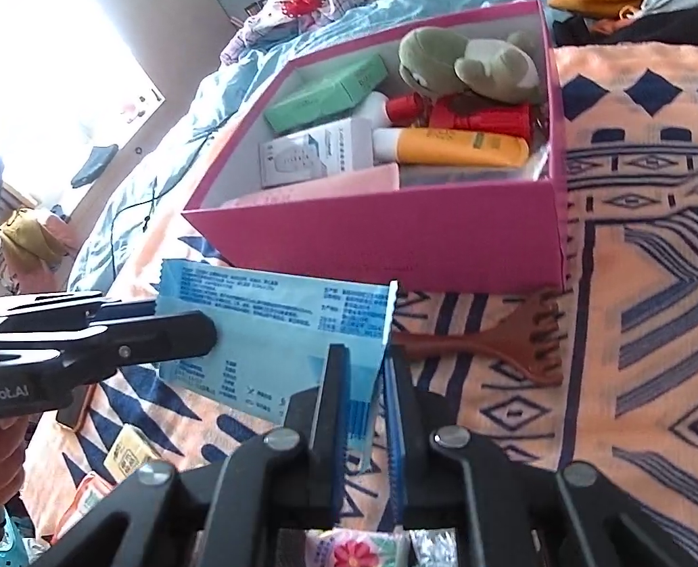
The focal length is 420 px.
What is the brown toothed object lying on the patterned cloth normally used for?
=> Combing hair
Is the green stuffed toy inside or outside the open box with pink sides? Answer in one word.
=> Inside
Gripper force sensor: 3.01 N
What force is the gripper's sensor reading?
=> The gripper force sensor reads 3.01 N.
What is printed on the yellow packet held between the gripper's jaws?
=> The packet in the jaws is light blue, not yellow, and it has small blue text printed on it.
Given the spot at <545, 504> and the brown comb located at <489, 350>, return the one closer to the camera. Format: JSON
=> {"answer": "spot at <545, 504>"}
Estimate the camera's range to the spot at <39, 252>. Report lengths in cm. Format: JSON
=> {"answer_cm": 164.8}
